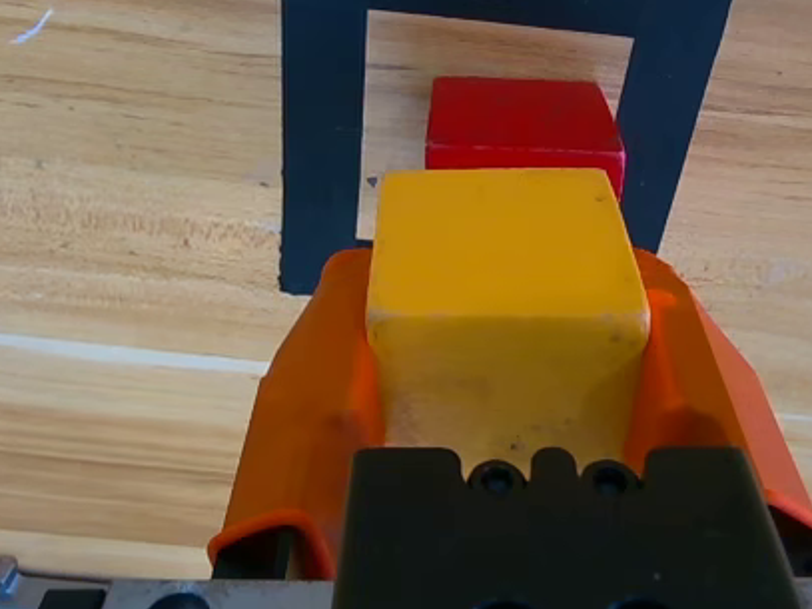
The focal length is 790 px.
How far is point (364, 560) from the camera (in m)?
0.07
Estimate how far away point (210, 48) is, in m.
0.18
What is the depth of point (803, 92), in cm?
18.8
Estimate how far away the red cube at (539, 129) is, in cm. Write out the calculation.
True span ≈ 4.1 cm
Opposite edges: (430, 112), (621, 143)
Span in pixels = sqrt((621 - 430)^2 + (143 - 112)^2) = 193 px
Distance = focal length * true span / span in pixels = 790 * 4.1 / 193 = 16.8 cm
